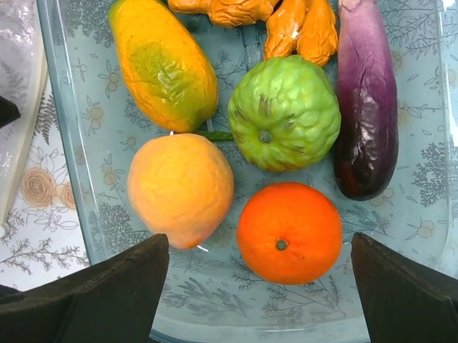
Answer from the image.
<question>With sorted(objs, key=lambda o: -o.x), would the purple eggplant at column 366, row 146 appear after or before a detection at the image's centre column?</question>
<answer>before</answer>
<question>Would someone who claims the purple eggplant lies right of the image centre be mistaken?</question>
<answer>no</answer>
